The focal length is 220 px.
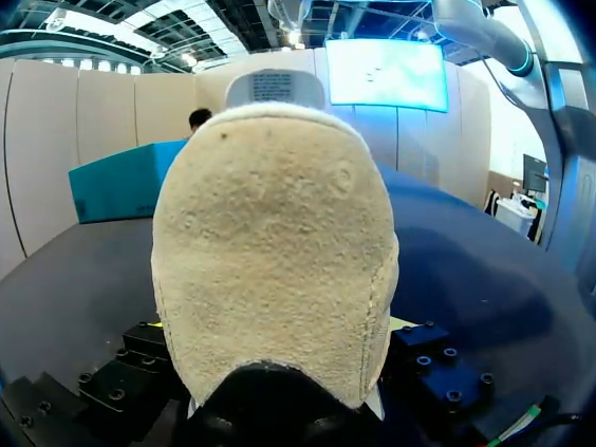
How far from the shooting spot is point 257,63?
6.591ft

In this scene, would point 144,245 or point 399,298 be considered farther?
point 144,245

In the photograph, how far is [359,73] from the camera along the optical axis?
156.4cm

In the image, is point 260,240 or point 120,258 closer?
point 260,240

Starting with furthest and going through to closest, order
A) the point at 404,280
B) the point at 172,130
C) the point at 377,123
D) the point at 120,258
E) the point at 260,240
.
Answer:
the point at 172,130, the point at 377,123, the point at 120,258, the point at 404,280, the point at 260,240

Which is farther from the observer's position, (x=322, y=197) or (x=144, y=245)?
(x=144, y=245)

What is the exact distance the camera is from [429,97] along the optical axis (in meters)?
1.42

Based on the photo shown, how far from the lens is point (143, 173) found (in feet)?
1.11

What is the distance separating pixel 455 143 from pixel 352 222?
258.5 cm

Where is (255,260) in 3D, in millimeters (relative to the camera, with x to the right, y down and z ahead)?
(-9, 8, 47)

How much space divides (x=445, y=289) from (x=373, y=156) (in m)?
2.15

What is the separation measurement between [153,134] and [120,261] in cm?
248.2

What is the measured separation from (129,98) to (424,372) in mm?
2773

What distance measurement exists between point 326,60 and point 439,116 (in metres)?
1.28

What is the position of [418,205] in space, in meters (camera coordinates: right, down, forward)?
(0.233, -0.035, 0.384)

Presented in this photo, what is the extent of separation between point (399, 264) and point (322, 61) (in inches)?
94.65

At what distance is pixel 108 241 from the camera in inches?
10.57

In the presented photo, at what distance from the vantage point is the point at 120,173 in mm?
331

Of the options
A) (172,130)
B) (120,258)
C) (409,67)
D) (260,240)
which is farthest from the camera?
(172,130)

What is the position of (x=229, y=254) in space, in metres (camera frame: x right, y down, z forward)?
(-0.015, 0.007, 0.047)

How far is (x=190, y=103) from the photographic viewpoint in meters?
2.23

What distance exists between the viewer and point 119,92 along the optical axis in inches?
57.57

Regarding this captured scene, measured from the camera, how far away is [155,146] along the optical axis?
1.075 ft
